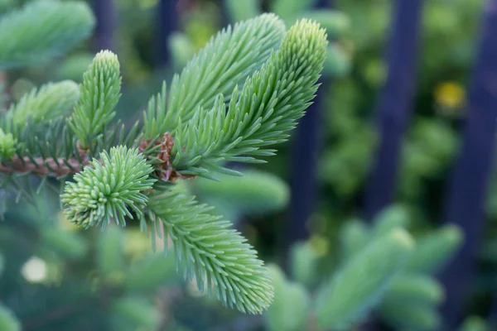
Looking at the picture, what's the actual width of the dense needle tuft located at (213,252)?
=> 22 mm
Edge to edge, how wide is the conifer sprig located at (255,107)?
=> 22 mm
Estimate the distance from the camera to the conifer sprig located at (255,107).
=> 230 mm
So how far away from us is the dense needle tuft located at (213,252) in this picture?
=> 236 mm
